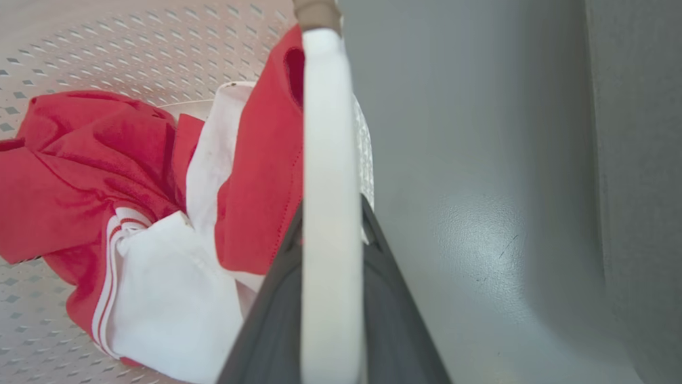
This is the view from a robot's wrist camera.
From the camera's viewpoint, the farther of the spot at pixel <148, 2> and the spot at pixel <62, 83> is the spot at pixel <62, 83>.
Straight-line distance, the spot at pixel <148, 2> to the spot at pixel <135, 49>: 42 millimetres.
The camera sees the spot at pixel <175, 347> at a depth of 173 millimetres.
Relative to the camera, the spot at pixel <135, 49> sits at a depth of 194 millimetres.
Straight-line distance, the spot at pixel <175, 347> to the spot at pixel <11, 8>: 196 millimetres.
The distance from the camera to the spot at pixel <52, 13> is 160 millimetres.
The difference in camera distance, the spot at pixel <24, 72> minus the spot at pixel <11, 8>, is 36 millimetres.
